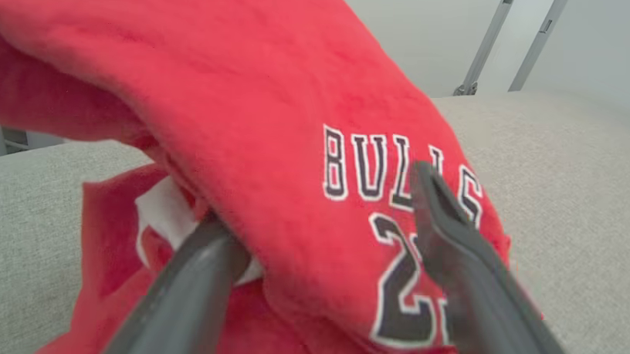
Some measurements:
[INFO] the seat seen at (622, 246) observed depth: 30 centimetres
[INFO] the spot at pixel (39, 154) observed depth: 28 centimetres
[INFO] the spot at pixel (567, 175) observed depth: 38 centimetres
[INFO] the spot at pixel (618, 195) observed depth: 37 centimetres
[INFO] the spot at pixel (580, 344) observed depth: 21 centimetres
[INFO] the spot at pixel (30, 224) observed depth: 21 centimetres
